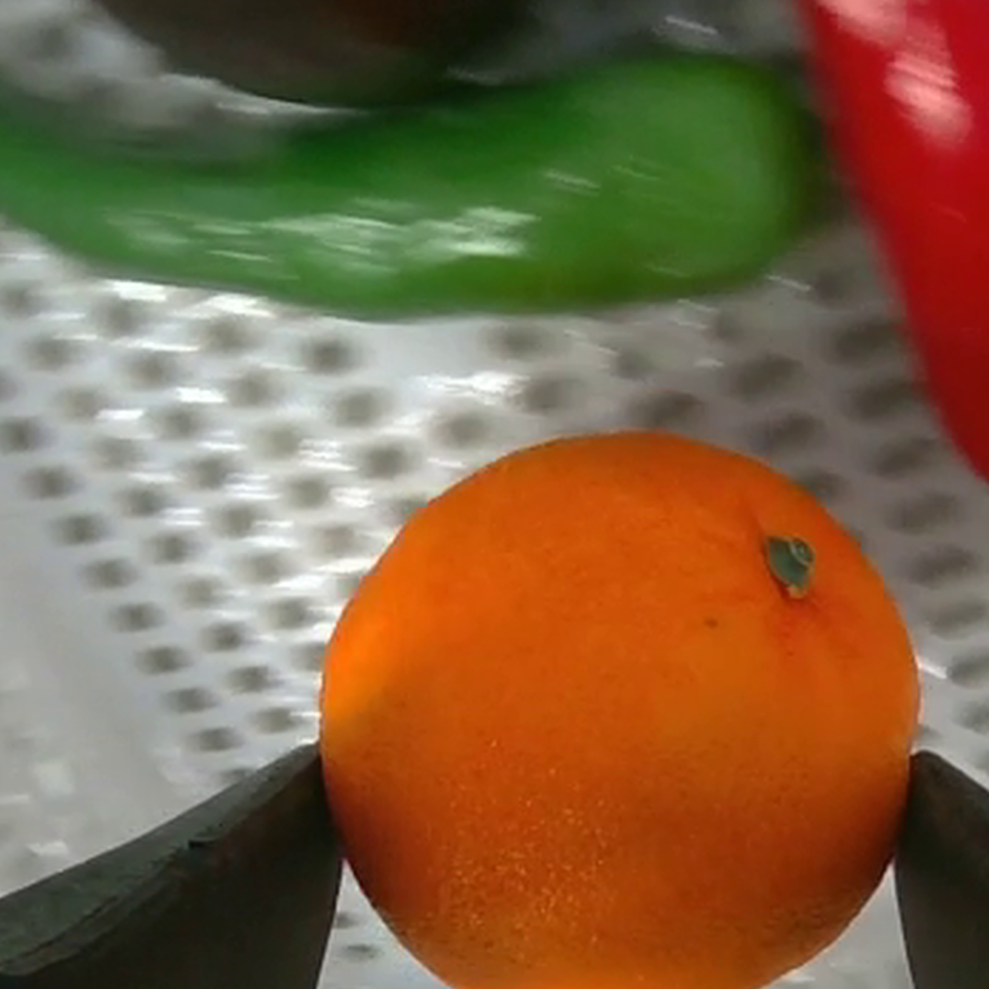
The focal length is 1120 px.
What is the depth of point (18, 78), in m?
0.166
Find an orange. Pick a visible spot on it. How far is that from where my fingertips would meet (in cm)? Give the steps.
Where the fingertips would meet: at (614, 777), depth ≈ 14.9 cm
Orange: at (622, 671), depth ≈ 11.9 cm
Ahead = object depth − fingertip depth = 11.9 − 14.9 = -3.0 cm
Right of the fingertips ≈ 0.2 cm
Down from the fingertips ≈ -1.5 cm
Distance = √(ahead² + right² + down²) = √((-3.0)² + 0.2² + (-1.5)²) = 3.4 cm
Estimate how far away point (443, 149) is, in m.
0.134
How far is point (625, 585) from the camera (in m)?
0.121
